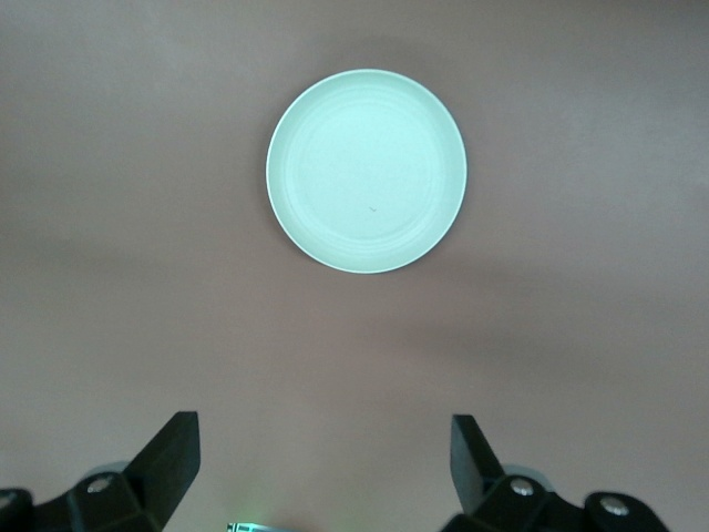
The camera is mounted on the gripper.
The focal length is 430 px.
**Question:** How far away does the point at 222,108 sit from the point where this was shot (cm)? Number only.
**Answer:** 47.9

**Question:** Report the depth value at the point at 125,118. I need it in cm. Number only.
**Answer:** 48.1

**Question:** distance from camera to the point at 366,284 (cm)? Number only.
**Answer:** 53.4

**Question:** At what distance from the camera does the point at 269,171 appear (cm)? Number only.
**Answer:** 48.3

**Question:** Quick check: how far is the point at 269,171 from the point at 290,256 (cm)? Number only.
**Answer:** 10.6

